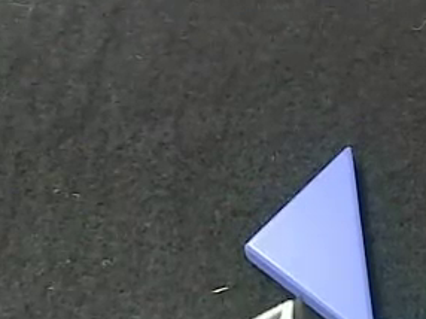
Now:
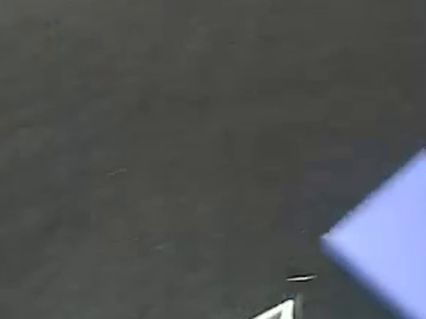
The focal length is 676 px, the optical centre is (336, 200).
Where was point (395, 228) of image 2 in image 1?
[314, 228]
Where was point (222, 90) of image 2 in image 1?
[139, 100]
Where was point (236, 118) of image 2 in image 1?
[153, 128]
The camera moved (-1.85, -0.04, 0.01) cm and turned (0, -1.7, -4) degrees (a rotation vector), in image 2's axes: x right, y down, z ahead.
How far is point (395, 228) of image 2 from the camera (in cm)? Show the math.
Match in image 1: (314, 228)
Lens distortion: small
Without the rotation = (314, 228) rotated by (0, 1.7, 4) degrees = (332, 227)
Shift in x = 332 − 395 = -63 px
Pixels from centre = 332 − 336 = -4 px
Depth = (focal length × move right − pixels from centre × move ahead) / shift = (676 × (-1.85) − (-4) × 0.01) / (-63) = (-1250.6 − (-0.04)) / (-63) = -1250.56 / (-63) = 19.9 cm
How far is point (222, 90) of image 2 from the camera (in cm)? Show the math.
Match in image 1: (139, 100)
Lens distortion: small
Without the rotation = (139, 100) rotated by (0, 1.7, 4) degrees = (168, 88)
Shift in x = 168 − 222 = -54 px
Pixels from centre = 168 − 336 = -168 px
Depth = (focal length × move right − pixels from centre × move ahead) / shift = (676 × (-1.85) − (-168) × 0.01) / (-54) = (-1250.6 − (-1.68)) / (-54) = -1248.92 / (-54) = 23.1 cm
